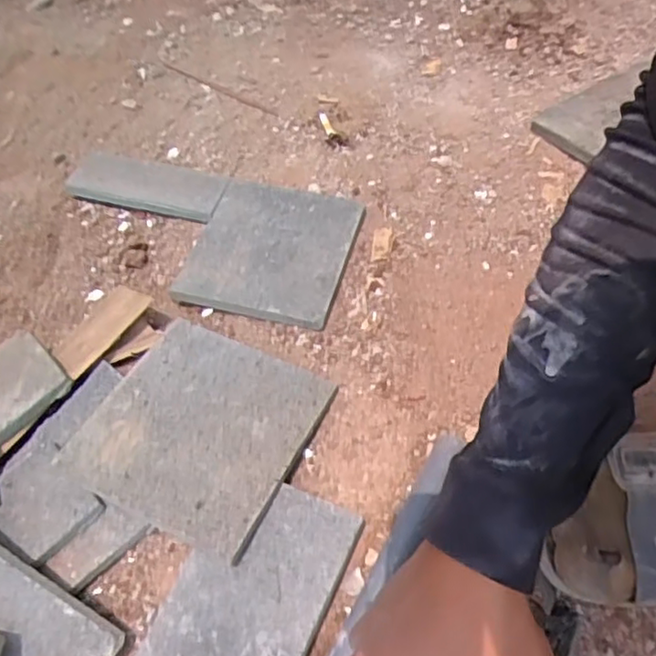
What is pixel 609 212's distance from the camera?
0.277 m

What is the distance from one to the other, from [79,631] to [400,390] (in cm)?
27.6

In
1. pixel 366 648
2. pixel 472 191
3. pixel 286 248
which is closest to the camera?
pixel 366 648

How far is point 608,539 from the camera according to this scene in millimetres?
406

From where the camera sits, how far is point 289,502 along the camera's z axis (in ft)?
1.507

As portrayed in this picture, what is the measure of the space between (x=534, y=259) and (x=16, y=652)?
19.66 inches

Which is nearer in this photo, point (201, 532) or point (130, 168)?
point (201, 532)

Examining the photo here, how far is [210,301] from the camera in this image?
1.849 ft

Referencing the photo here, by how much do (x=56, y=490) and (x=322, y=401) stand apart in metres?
0.202

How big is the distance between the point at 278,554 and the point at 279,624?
44 millimetres

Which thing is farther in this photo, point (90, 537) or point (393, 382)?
point (393, 382)

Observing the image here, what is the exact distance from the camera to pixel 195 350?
530 millimetres

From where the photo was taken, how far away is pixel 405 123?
0.715 metres

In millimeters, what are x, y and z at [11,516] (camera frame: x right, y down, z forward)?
(-221, 132, 454)

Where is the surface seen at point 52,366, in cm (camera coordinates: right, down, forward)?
(-21.6, 3.0, 51.0)

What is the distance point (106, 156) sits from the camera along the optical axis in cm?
68.2

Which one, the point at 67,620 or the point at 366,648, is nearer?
the point at 366,648

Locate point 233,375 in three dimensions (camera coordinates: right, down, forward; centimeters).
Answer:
(-7.5, 3.8, 51.7)

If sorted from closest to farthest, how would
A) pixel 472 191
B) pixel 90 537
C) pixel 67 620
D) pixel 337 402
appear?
pixel 67 620
pixel 90 537
pixel 337 402
pixel 472 191

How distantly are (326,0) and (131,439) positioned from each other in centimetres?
72.5

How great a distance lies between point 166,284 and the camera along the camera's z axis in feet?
1.961

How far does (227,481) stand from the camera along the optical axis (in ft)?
1.494

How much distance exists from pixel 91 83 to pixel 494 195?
1.619 ft
